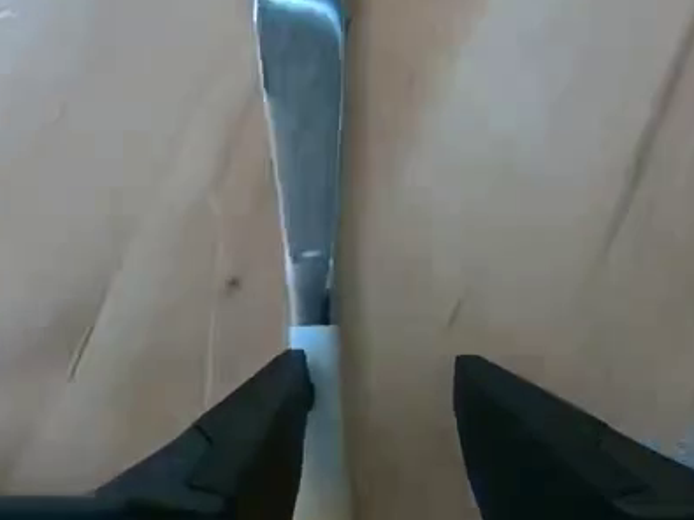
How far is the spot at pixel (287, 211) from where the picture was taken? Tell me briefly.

The distance between the lens and the spot at pixel (287, 211) is 10.8 cm.

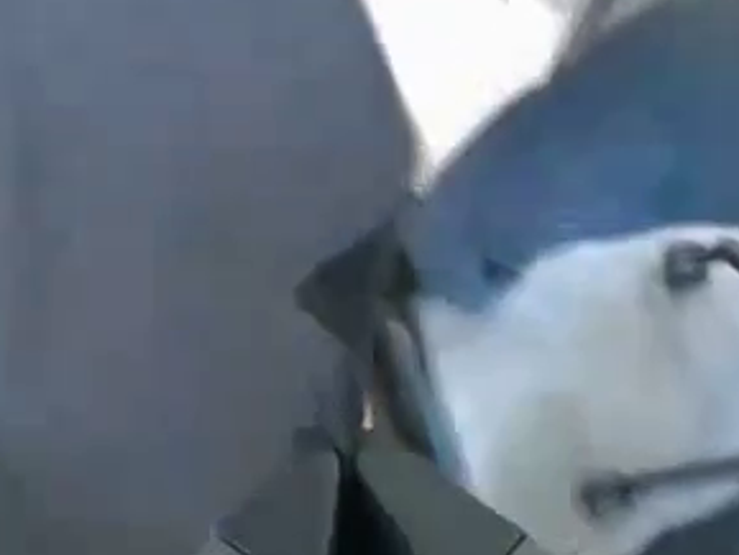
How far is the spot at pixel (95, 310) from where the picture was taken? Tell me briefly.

The distance between the lens and the spot at pixel (95, 310) is 25.4 cm.

